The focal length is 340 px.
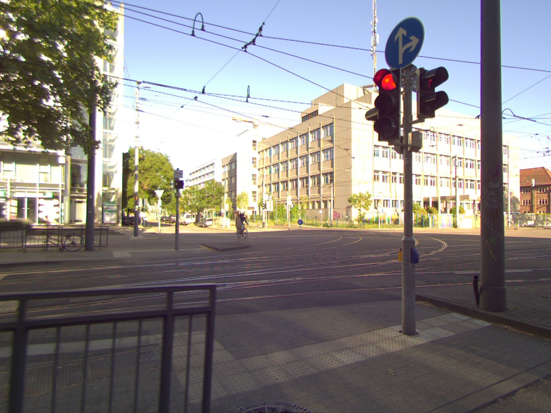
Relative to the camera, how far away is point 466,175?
7707cm

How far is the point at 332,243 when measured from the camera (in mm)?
17893

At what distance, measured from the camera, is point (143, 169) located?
46622 millimetres

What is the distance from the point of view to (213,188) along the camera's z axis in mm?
53154

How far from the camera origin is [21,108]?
1291 centimetres

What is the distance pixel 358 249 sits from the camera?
1448cm

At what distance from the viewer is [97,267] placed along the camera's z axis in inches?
374

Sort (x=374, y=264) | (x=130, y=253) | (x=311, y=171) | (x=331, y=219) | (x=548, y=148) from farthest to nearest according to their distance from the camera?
1. (x=311, y=171)
2. (x=331, y=219)
3. (x=548, y=148)
4. (x=130, y=253)
5. (x=374, y=264)

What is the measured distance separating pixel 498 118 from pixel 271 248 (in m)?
11.2

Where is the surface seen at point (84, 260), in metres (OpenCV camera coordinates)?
(-6.12, 1.65, 11.07)

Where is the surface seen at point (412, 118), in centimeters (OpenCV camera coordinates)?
(167, -103, 407)

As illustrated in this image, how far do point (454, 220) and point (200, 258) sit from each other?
45.3 m

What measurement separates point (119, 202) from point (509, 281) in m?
39.6

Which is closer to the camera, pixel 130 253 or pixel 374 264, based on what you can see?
pixel 374 264

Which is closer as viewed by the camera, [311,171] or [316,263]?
[316,263]

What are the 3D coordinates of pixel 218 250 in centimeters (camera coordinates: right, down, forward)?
(-234, 173, 1402)

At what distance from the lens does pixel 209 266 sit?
9642 millimetres

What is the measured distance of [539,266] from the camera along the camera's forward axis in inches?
373

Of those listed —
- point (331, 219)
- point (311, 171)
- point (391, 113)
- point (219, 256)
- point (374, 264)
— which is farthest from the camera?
point (311, 171)

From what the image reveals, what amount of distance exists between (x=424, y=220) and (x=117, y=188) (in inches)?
1598

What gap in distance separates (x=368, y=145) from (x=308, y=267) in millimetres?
57766

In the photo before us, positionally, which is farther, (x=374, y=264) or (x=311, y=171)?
(x=311, y=171)

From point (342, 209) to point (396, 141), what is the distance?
59.4m
